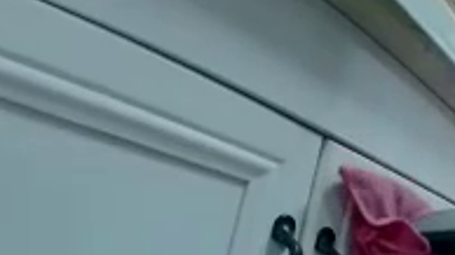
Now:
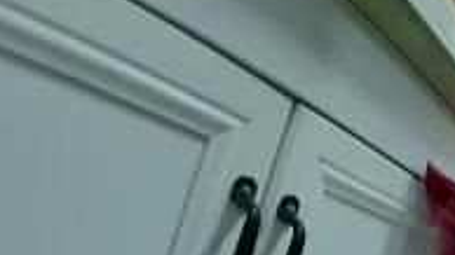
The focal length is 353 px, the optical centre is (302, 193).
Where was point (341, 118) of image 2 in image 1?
[367, 148]
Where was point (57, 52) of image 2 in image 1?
[100, 113]
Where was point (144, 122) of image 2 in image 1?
[187, 173]
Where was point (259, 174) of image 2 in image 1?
[296, 211]
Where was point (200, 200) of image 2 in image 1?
[243, 241]
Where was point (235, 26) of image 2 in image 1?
[265, 72]
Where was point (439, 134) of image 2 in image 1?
out of view
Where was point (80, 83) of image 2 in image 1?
[125, 141]
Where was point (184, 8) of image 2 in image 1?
[216, 59]
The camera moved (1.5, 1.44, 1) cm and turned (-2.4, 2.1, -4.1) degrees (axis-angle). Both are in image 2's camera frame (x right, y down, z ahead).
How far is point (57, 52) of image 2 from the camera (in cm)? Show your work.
Match in image 1: (100, 113)
Lens distortion: too large to triangulate
Estimated depth: about 14.1 cm
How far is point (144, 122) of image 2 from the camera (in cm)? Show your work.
Match in image 1: (187, 173)
Lens distortion: too large to triangulate
Estimated depth: about 17.9 cm
